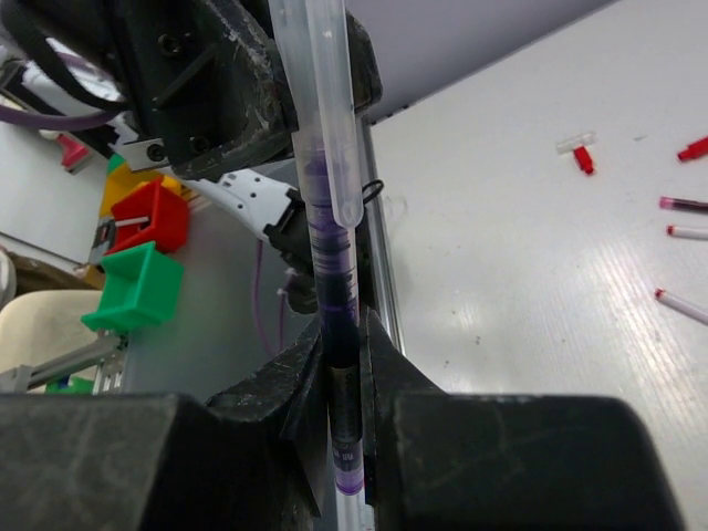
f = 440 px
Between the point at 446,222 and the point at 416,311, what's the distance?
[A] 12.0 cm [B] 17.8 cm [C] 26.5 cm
[A] 12.0 cm
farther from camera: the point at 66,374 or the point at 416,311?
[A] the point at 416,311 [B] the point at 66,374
[B] the point at 66,374
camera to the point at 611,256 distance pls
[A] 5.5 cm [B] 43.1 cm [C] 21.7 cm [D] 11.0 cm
[B] 43.1 cm
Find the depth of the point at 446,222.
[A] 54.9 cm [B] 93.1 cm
[A] 54.9 cm
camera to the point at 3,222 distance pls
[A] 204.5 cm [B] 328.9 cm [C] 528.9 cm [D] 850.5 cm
[A] 204.5 cm
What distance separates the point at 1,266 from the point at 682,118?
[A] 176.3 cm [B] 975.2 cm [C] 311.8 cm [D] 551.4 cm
[A] 176.3 cm
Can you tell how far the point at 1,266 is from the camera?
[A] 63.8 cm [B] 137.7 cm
[B] 137.7 cm
